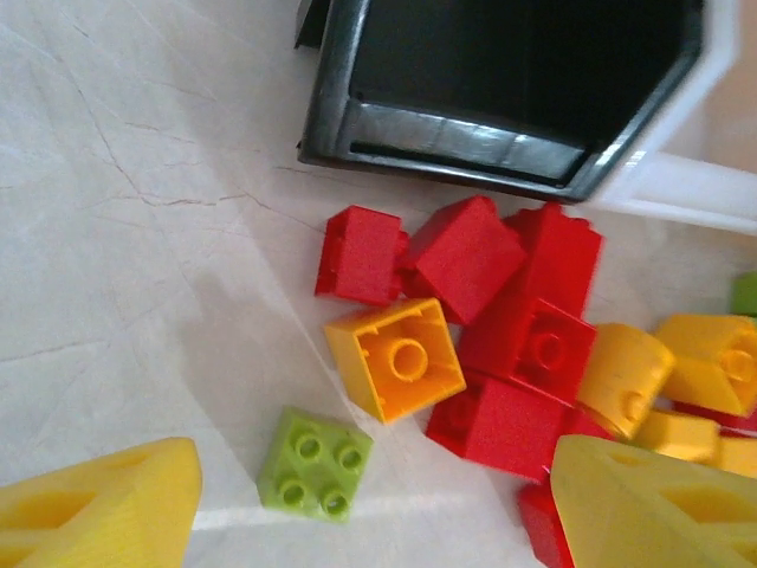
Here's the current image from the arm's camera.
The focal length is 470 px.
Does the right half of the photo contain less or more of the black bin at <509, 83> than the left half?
more
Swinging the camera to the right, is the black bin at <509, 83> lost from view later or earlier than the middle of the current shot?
later
